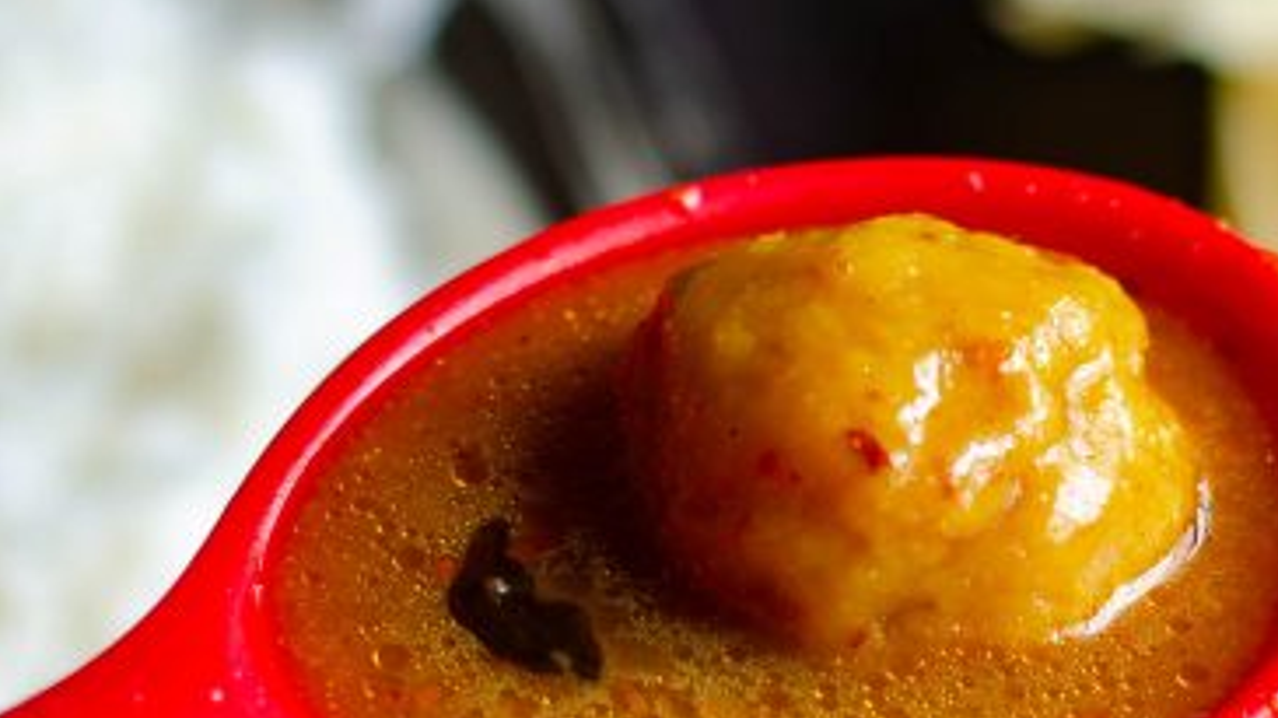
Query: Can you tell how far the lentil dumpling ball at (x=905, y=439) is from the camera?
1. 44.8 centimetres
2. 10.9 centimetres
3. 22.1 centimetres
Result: 1
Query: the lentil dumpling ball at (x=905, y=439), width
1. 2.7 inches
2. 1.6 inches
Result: 2
